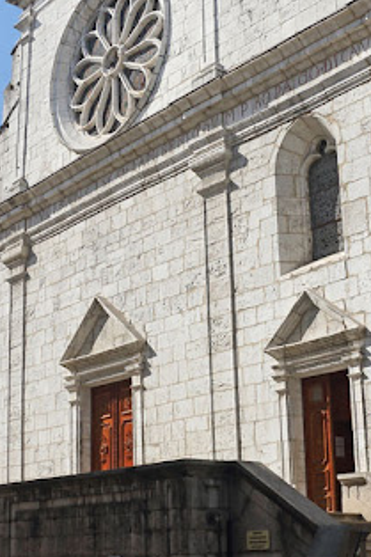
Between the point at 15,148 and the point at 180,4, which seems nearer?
the point at 180,4

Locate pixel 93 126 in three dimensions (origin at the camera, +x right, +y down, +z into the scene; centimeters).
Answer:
(-232, -380, 2384)

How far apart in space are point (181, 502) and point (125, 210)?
35.4 feet

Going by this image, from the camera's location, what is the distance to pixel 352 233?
16334mm

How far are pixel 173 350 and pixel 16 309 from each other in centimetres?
654

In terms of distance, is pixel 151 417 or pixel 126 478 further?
pixel 151 417

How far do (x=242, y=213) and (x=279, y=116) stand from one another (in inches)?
78.3

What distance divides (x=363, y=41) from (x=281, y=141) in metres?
2.39

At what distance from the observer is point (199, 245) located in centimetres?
1914

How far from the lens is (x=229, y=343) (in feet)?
58.5

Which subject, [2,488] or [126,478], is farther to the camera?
[2,488]

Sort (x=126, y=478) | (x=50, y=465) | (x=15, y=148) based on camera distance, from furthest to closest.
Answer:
(x=15, y=148), (x=50, y=465), (x=126, y=478)

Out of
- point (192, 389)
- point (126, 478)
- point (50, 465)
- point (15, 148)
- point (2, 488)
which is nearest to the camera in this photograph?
point (126, 478)

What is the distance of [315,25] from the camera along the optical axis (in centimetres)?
1716

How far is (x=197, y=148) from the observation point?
1969 centimetres

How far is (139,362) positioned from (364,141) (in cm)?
670

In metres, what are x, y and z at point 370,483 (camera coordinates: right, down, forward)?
(2.84, 3.15, 14.41)

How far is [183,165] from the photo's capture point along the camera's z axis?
66.0 feet

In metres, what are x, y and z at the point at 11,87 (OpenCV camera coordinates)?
(-4.99, -5.47, 27.31)

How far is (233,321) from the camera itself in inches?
705

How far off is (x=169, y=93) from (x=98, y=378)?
6.55 meters

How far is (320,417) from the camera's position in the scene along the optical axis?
16.7 metres

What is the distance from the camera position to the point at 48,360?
22790 mm
